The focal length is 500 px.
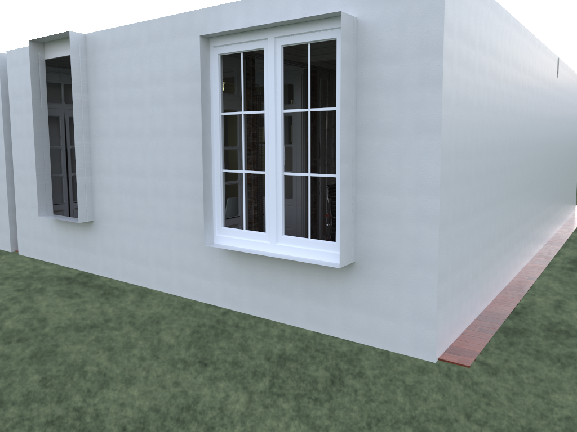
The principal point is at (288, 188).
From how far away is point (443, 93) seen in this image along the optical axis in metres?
3.66

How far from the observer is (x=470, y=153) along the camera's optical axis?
4.29 metres

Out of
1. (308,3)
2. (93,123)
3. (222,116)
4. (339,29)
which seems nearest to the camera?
(339,29)

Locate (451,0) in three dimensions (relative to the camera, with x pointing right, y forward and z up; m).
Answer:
(1.20, 3.68, 1.39)

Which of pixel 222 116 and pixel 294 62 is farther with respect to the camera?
pixel 294 62

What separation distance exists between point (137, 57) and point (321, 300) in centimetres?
336

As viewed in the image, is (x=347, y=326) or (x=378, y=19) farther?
(x=347, y=326)

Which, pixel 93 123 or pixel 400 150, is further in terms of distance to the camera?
pixel 93 123

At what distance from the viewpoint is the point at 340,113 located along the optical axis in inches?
158

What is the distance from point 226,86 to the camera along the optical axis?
40.5 feet

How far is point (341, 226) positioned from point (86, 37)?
419 centimetres

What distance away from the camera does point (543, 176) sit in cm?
748

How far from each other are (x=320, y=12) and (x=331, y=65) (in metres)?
3.50

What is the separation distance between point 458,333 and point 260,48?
9.93 feet

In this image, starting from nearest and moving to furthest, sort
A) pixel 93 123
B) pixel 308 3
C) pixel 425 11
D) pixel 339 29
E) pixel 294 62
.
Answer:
1. pixel 425 11
2. pixel 339 29
3. pixel 308 3
4. pixel 93 123
5. pixel 294 62

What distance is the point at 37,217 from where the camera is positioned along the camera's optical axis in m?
7.14

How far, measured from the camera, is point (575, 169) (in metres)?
10.9

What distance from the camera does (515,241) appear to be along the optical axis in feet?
19.9

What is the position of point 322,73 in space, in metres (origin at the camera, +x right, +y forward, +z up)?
(0.51, 7.65, 1.75)

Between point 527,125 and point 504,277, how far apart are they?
2.00 metres

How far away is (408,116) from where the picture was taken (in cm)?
380

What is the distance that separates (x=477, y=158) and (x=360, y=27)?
1.61m

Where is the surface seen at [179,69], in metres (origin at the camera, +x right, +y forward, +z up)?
(-1.14, 5.20, 1.24)
